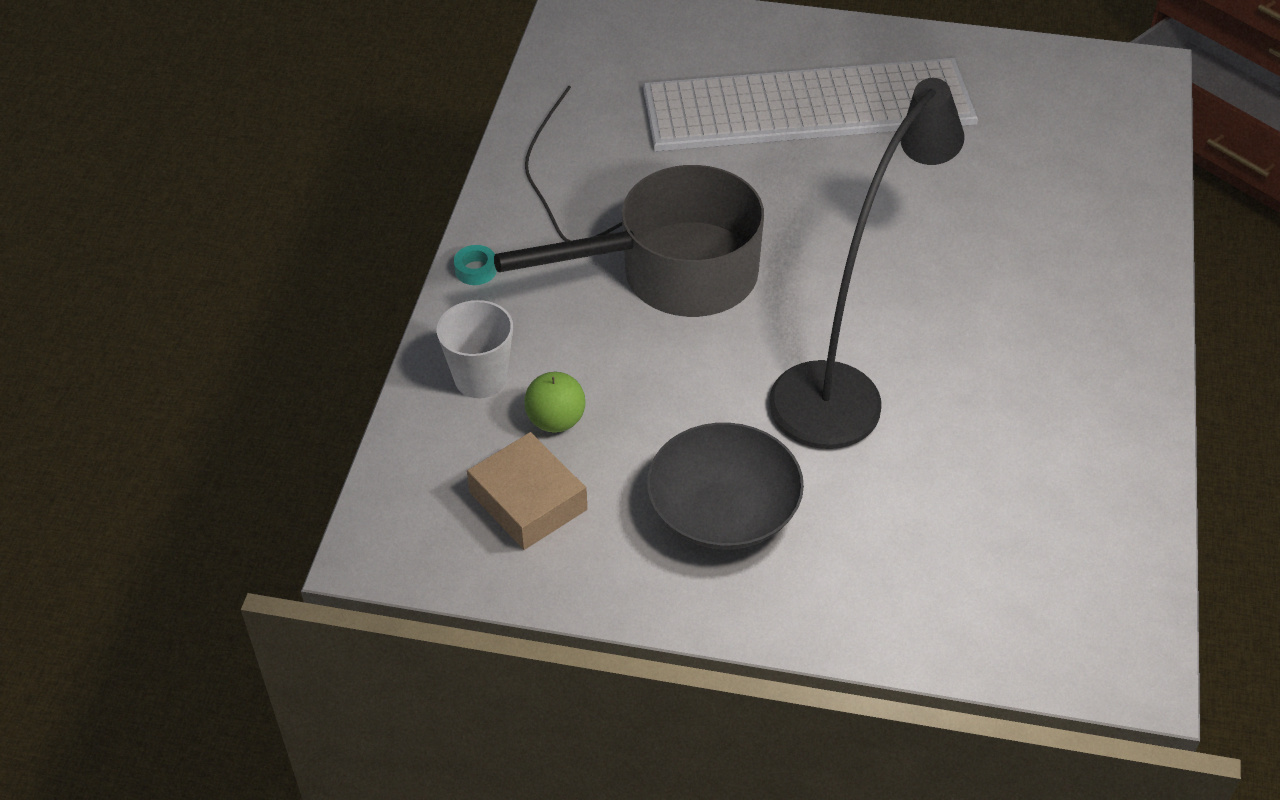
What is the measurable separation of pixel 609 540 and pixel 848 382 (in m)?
0.345

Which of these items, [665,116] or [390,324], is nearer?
[665,116]

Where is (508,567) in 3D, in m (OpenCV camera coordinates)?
(-0.140, 0.179, 1.835)

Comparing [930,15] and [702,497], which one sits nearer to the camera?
[702,497]

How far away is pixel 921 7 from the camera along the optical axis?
3.990m

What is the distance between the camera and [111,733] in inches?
108.40

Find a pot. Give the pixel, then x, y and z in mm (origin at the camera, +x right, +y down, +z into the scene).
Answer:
(677,229), at (47, -215, 2170)

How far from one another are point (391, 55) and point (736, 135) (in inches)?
71.26

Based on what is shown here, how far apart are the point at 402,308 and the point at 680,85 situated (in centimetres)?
118.1

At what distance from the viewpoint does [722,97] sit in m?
2.324

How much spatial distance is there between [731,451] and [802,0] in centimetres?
233.8

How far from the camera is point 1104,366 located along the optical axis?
2017 millimetres

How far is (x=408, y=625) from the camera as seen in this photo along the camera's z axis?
5.457 feet

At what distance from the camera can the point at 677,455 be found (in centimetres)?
189.6

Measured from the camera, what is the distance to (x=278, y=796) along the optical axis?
267.8 cm

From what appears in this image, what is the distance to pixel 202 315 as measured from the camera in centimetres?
336.0

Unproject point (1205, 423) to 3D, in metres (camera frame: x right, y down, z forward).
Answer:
(1.037, 0.043, 3.157)

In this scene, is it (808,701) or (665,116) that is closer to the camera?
(808,701)

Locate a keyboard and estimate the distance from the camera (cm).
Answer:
(793, 104), 230.8 cm
